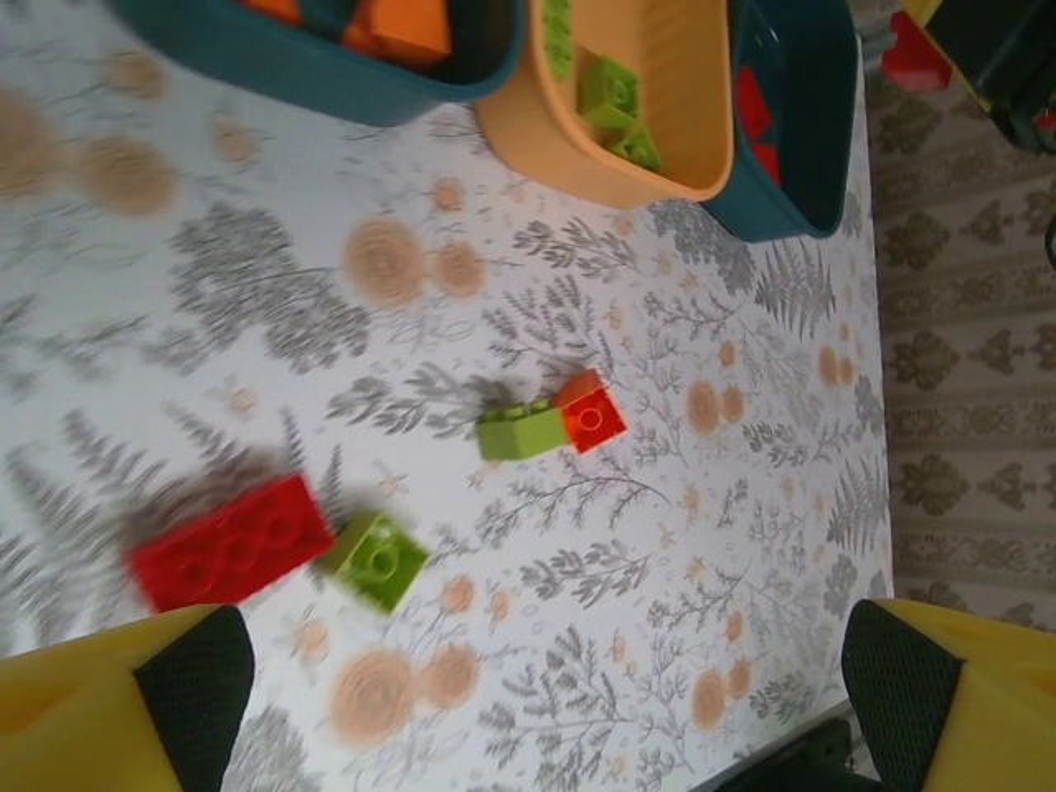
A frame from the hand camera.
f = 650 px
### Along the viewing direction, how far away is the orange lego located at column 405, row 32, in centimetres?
Roughly 27.4 centimetres from the viewpoint.

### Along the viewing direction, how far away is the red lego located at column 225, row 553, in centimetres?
Roughly 22.5 centimetres from the viewpoint.

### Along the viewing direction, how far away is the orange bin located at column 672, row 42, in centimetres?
Roughly 41.8 centimetres from the viewpoint.

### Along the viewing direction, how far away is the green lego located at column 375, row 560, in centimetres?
Roughly 26.7 centimetres from the viewpoint.

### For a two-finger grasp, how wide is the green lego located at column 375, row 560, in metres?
My estimate is 0.036 metres.

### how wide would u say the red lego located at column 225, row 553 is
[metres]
Around 0.033 metres, I'd say.

